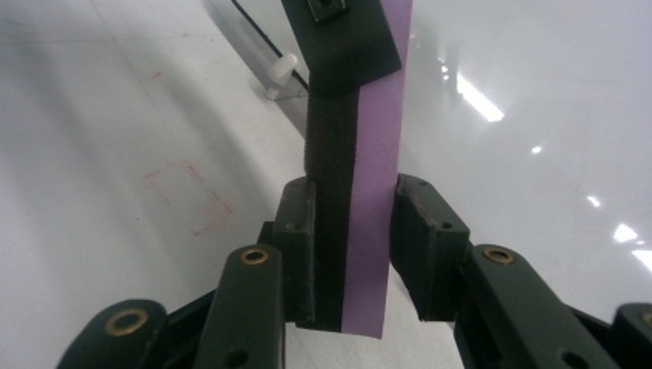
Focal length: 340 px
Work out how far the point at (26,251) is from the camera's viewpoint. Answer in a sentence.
The point at (26,251) has a depth from the camera of 5.4in.
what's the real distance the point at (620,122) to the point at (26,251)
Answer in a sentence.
The segment joining the point at (620,122) and the point at (26,251) has a length of 11.0in.
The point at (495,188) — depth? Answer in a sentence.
Seen from the camera, the point at (495,188) lies at a depth of 7.1in.
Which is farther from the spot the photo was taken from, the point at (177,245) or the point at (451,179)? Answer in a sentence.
In terms of distance to the camera, between the point at (177,245) and the point at (451,179) the larger belongs to the point at (451,179).
